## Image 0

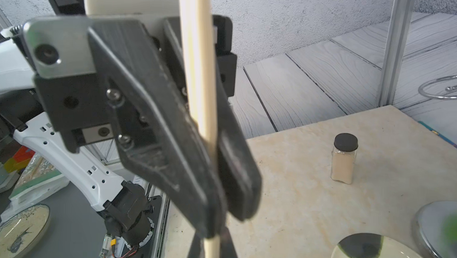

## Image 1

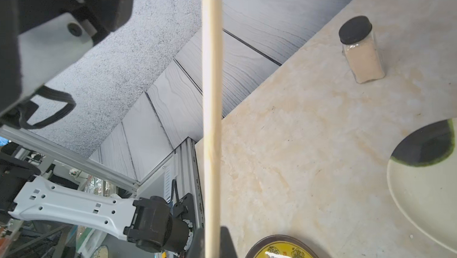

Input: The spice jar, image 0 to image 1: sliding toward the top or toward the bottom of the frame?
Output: toward the top
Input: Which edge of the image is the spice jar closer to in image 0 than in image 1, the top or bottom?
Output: bottom
